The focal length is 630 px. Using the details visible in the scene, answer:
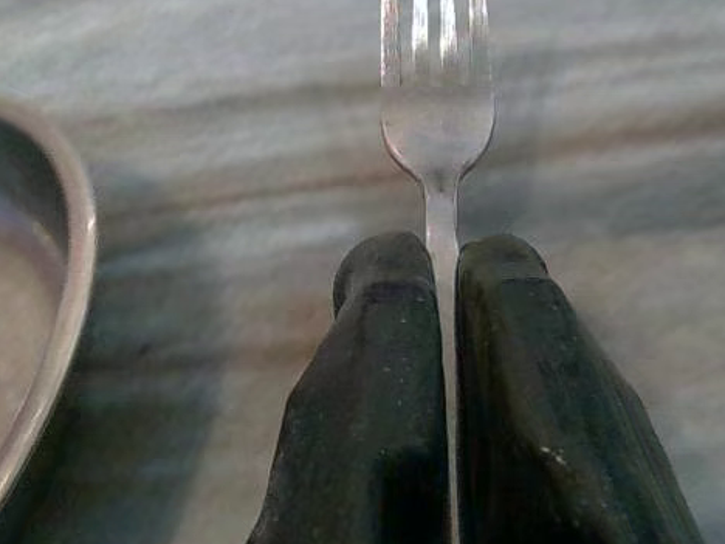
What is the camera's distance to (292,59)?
0.545ft

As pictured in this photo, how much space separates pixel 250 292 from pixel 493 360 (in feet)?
0.21

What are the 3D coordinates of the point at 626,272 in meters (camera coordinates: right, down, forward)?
(0.046, 0.000, 0.109)

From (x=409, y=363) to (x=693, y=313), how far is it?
61 mm

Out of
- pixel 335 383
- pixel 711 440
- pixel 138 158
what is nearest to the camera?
pixel 335 383

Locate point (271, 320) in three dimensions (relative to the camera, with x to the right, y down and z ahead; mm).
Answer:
(-17, 9, 118)

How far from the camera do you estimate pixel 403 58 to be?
0.453 ft

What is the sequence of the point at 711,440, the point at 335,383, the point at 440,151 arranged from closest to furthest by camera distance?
the point at 335,383
the point at 711,440
the point at 440,151

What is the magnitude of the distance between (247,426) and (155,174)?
7.1cm

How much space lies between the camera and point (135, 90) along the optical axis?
0.17 metres

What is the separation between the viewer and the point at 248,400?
10.9cm

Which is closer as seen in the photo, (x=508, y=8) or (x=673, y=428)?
(x=673, y=428)

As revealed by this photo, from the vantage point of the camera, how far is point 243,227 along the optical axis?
0.13 meters

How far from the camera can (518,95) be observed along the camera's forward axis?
0.453 ft

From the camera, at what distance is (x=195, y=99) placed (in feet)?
0.54

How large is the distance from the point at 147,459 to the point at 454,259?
6.2 cm

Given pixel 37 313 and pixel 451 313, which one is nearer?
pixel 451 313

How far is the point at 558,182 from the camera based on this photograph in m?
0.12

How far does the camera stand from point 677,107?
129 millimetres

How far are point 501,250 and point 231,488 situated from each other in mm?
56

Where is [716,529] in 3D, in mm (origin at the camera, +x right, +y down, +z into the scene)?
(46, 34, 84)
